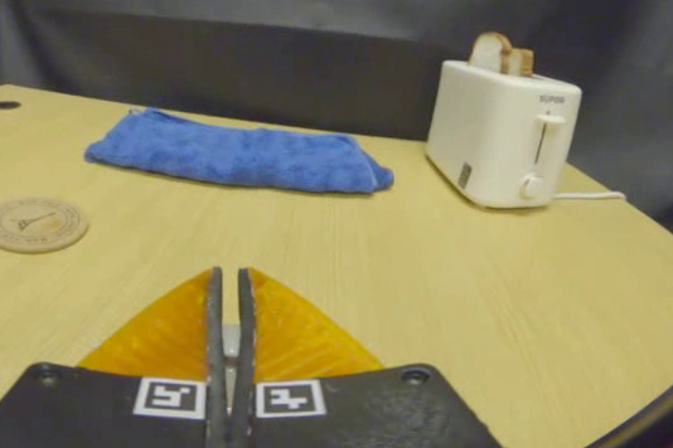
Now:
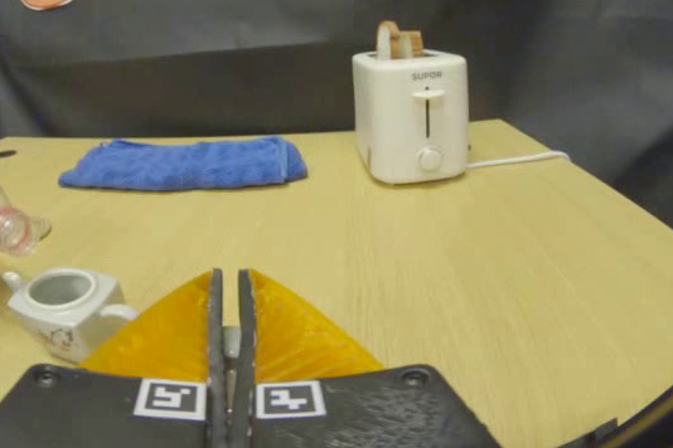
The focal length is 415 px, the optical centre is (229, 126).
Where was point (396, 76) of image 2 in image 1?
[523, 94]
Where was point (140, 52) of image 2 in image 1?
[190, 12]
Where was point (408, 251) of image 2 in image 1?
[535, 289]
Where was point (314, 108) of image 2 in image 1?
[378, 109]
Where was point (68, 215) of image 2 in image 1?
[108, 204]
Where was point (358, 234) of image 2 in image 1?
[480, 266]
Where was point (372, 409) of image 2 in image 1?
on the gripper
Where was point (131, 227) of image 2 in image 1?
[203, 230]
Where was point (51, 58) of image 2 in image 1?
[77, 4]
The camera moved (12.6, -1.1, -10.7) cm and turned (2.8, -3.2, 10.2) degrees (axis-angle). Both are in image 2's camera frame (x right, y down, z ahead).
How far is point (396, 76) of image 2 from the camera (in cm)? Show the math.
Match in image 1: (523, 94)
Lens distortion: too large to triangulate
Depth ≈ 44.9 cm
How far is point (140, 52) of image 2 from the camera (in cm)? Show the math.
Match in image 1: (190, 12)
Lens distortion: too large to triangulate
Depth ≈ 89.9 cm
